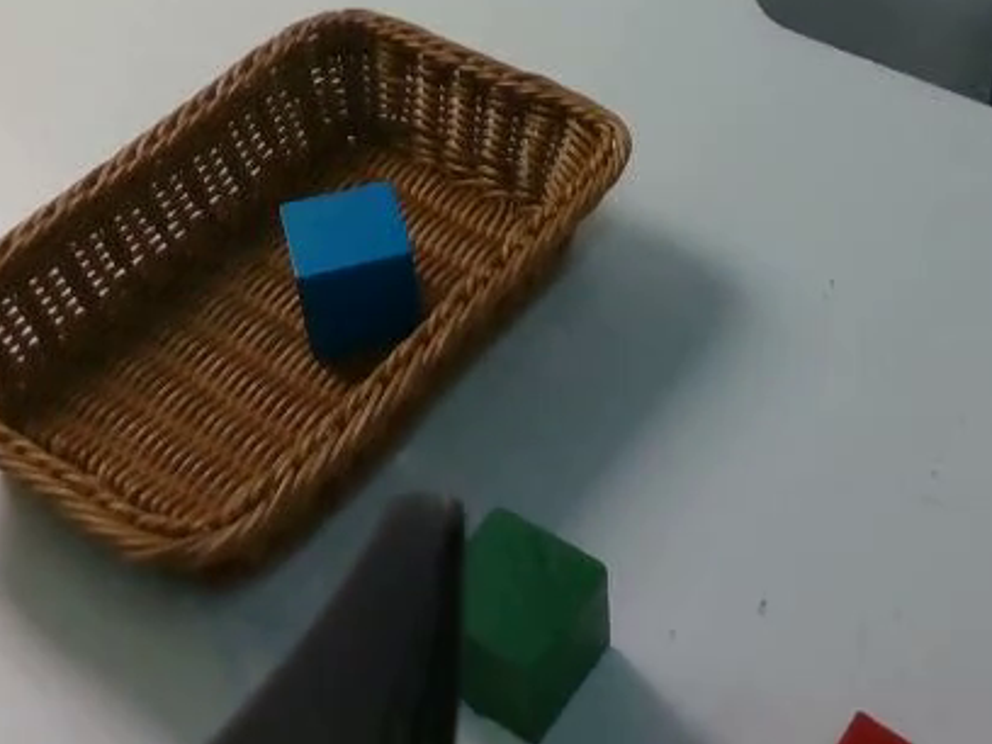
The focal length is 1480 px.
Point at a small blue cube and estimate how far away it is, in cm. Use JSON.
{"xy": [346, 237], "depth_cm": 62.9}
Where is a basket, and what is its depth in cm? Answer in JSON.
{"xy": [115, 356], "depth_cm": 66.0}
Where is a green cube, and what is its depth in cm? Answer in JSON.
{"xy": [536, 594], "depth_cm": 51.4}
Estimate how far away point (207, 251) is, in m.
0.706
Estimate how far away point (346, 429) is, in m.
0.552
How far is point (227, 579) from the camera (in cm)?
58.3
